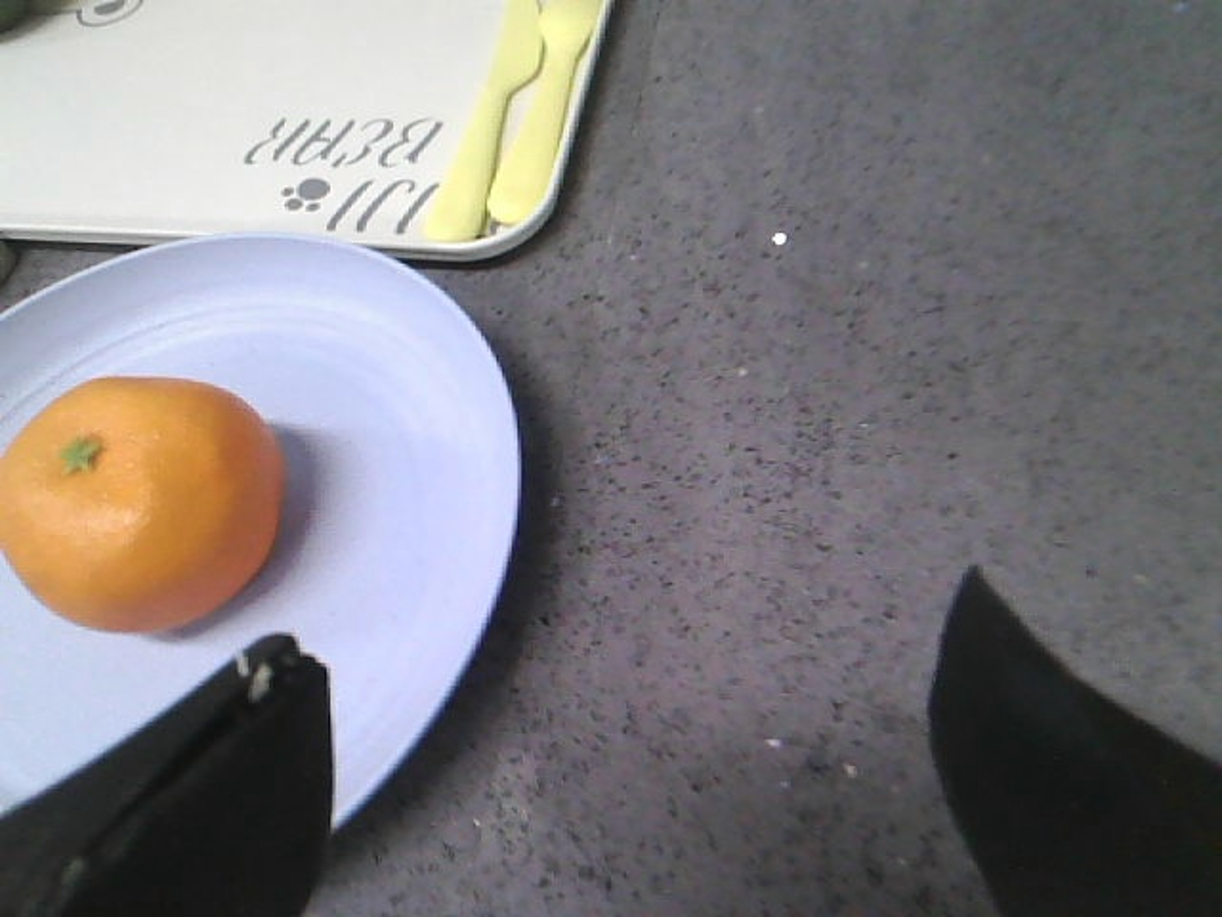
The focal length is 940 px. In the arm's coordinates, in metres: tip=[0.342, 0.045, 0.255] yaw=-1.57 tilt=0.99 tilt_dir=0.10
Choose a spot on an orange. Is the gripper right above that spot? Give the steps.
Orange: pixel (142, 486)
Spot straight below the gripper: (717, 900)
Gap right in the image: about -0.136 m
Gap up in the image: about 0.091 m
Image right, in the arm's axes = (cos(yaw), sin(yaw)) = (cos(-1.57), sin(-1.57)) = (0.001, -1.000)
Image up, in the arm's axes = (-sin(yaw), cos(yaw)) = (1.000, 0.001)
Move = gap right * image right + gap up * image up = -0.136 * (0.001, -1.000) + 0.091 * (1.000, 0.001) = (0.091, 0.136) m
New position = tip + move = (0.342, 0.045) + (0.091, 0.136) = (0.433, 0.181) m
Distance to move = sqrt(0.091^2 + 0.136^2) = 0.164 m
Lined up (within 0.02 m)? 0.164 >= 0.02, so no
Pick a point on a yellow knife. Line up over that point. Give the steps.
Yellow knife: pixel (455, 218)
Spot straight below the gripper: (717, 900)
Gap right in the image: about -0.079 m
Gap up in the image: about 0.233 m
Image right, in the arm's axes = (cos(yaw), sin(yaw)) = (cos(-1.57), sin(-1.57)) = (0.001, -1.000)
Image up, in the arm's axes = (-sin(yaw), cos(yaw)) = (1.000, 0.001)
Move = gap right * image right + gap up * image up = -0.079 * (0.001, -1.000) + 0.233 * (1.000, 0.001) = (0.233, 0.079) m
New position = tip + move = (0.342, 0.045) + (0.233, 0.079) = (0.575, 0.124) m
Distance to move = sqrt(0.233^2 + 0.079^2) = 0.246 m
Lined up before the move (within 0.02 m)? 0.246 >= 0.02, so no
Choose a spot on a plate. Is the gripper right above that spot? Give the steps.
Plate: pixel (379, 390)
Spot straight below the gripper: (717, 900)
Gap right in the image: about -0.100 m
Gap up in the image: about 0.156 m
Image right, in the arm's axes = (cos(yaw), sin(yaw)) = (cos(-1.57), sin(-1.57)) = (0.001, -1.000)
Image up, in the arm's axes = (-sin(yaw), cos(yaw)) = (1.000, 0.001)
Move = gap right * image right + gap up * image up = -0.100 * (0.001, -1.000) + 0.156 * (1.000, 0.001) = (0.156, 0.100) m
New position = tip + move = (0.342, 0.045) + (0.156, 0.100) = (0.498, 0.145) m
Distance to move = sqrt(0.156^2 + 0.100^2) = 0.185 m
Lined up (within 0.02 m)? 0.185 >= 0.02, so no
